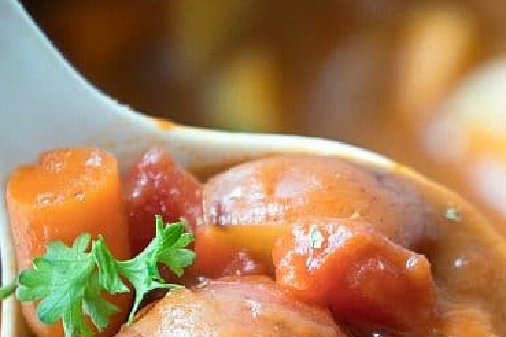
Input: What's the range from the camera to the parsley garnish located at (99,277)? Answer in a sentence.
Output: From where the picture was taken, the parsley garnish located at (99,277) is about 0.294 m away.
Input: Depth of the diced tomato located at (355,273) from the viewer? Answer in a sentence.
Output: In this image, the depth of the diced tomato located at (355,273) is roughly 0.293 m.
Input: Work out how far the spot at (300,171) is from the camera's viewpoint. Answer in a sentence.
Output: Measured from the camera, the spot at (300,171) is 0.312 m away.
Input: I need to know: is the spot at (54,281) over 0.2 m from the camera? Yes or no?
Output: Yes.
Input: Say the depth of the spot at (266,199). Answer in a sentence.
Output: The spot at (266,199) sits 0.309 m from the camera.
